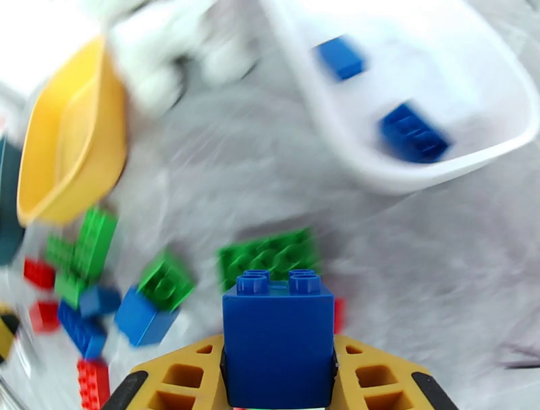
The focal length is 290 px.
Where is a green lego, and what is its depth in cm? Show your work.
Location: (280, 253)
Edges: (220, 267), (316, 250)
Size in pixels = √((316 - 220)² + (267 - 250)²) = 97 px
Actual size ≈ 6.3 cm
Distance = focal length · actual size / size in pixels = 290 · 6.3 / 97 = 18.8 cm
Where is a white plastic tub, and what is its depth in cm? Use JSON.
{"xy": [432, 53], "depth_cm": 20.8}
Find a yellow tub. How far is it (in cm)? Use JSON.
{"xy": [75, 151], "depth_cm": 29.1}
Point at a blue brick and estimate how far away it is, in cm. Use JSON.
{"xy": [278, 324], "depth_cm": 7.7}
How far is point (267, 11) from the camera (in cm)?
27.6
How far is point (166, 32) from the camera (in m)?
0.19
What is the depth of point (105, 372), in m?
0.20
